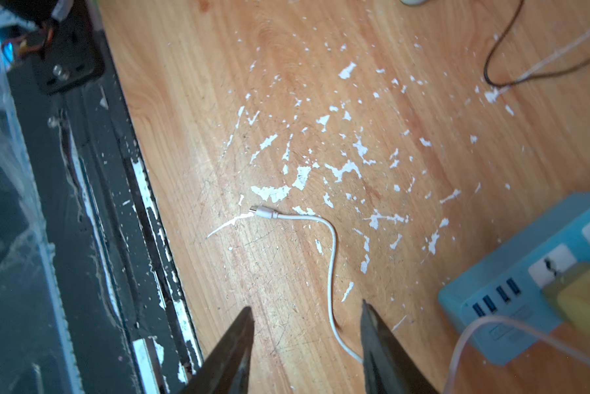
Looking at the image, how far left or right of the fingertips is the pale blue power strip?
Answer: 18.8 centimetres to the right.
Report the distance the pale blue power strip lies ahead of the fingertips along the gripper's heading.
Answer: 7.6 centimetres.
